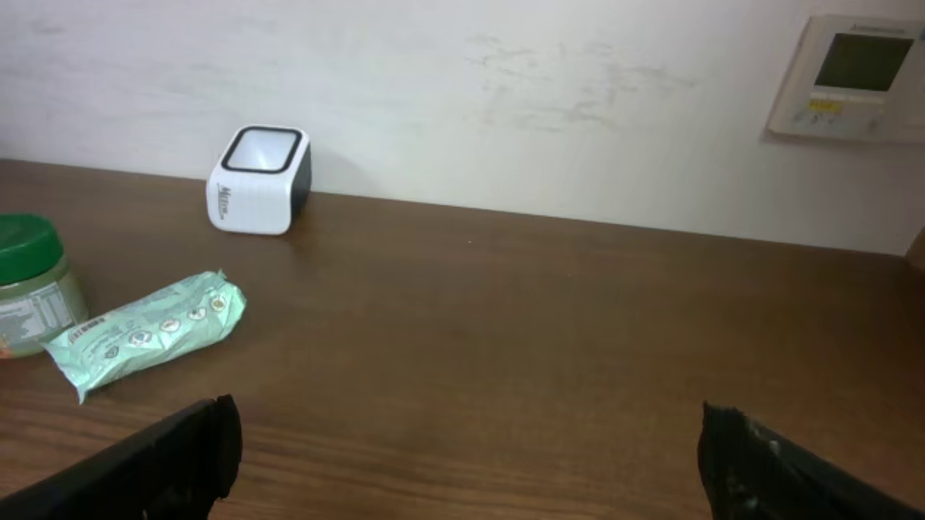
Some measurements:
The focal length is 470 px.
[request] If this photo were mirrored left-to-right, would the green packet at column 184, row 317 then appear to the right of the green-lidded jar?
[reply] No
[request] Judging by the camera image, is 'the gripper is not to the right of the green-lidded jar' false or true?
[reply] False
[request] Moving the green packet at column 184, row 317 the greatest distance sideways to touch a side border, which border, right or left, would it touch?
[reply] Right
